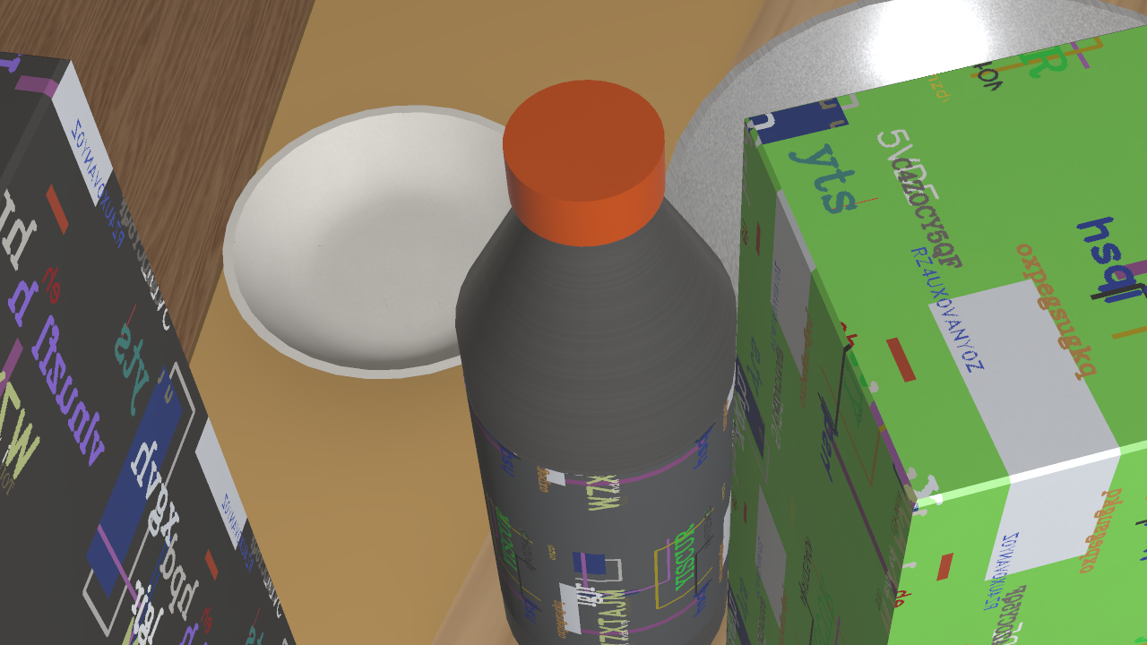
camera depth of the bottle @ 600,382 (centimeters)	36.2
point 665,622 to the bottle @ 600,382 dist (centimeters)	10.0
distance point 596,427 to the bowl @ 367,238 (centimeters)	20.6
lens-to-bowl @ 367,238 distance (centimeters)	55.6
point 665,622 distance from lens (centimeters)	44.1
